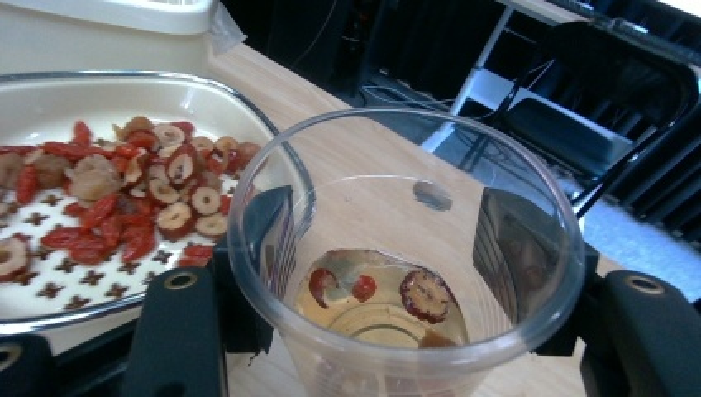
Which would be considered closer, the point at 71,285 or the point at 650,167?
the point at 71,285

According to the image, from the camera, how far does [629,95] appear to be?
0.99 meters

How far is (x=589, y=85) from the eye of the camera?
1039 mm

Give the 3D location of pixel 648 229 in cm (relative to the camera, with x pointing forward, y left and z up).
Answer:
(179.3, -150.4, -15.6)

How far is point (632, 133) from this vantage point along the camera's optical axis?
1.66 m

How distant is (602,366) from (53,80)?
23.9 centimetres

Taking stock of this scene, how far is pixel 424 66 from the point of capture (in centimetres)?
207.4

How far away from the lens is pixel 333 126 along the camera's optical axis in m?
0.11

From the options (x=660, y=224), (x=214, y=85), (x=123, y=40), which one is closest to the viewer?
(x=214, y=85)

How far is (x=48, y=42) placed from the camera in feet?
0.74

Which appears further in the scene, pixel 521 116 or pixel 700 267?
pixel 700 267

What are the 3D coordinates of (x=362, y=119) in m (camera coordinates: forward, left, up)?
(0.109, -0.004, 0.024)

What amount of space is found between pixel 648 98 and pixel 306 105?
39.25 inches

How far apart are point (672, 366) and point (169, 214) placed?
0.17 meters

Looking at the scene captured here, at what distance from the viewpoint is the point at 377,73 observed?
2202 millimetres

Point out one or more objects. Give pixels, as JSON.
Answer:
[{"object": "clear plastic cup", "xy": [405, 248]}]

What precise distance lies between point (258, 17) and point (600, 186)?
1376 mm

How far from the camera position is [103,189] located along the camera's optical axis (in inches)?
5.90
